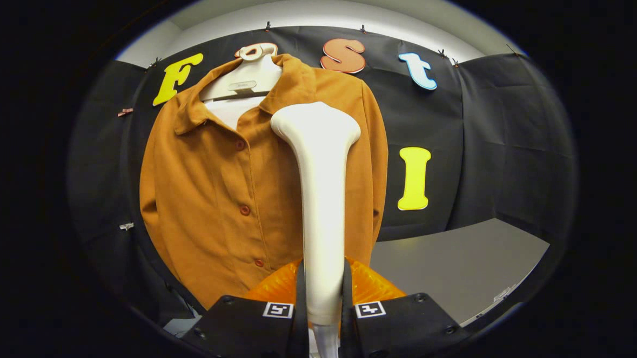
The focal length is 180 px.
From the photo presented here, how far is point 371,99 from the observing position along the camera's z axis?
24.4 centimetres

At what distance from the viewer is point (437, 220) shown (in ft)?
2.435

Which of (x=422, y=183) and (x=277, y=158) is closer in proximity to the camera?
(x=277, y=158)

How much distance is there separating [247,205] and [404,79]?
2.764ft

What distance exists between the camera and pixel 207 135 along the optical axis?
0.210m

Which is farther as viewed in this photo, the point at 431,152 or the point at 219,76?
the point at 431,152

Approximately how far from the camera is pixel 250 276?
22.8 cm

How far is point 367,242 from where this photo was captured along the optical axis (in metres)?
0.227

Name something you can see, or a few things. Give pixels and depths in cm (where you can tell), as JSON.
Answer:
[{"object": "grey tabletop", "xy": [462, 263], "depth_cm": 22.1}, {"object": "white hanger", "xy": [246, 77]}, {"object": "white garment steamer", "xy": [321, 198], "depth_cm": 12.1}, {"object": "brown button-up shirt", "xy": [214, 192], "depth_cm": 22.1}]

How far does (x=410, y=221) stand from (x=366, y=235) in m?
0.627

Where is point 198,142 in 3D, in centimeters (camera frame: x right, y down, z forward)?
(-17.6, -6.3, 21.1)

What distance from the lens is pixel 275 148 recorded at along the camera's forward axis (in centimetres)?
22.2

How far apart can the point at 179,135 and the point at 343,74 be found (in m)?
0.292

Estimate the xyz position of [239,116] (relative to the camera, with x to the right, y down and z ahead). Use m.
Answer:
(-0.112, -0.101, 0.217)

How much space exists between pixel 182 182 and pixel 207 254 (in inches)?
5.34

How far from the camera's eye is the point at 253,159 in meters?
0.220

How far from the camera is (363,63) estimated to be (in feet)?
1.955

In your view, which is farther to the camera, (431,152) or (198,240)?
(431,152)
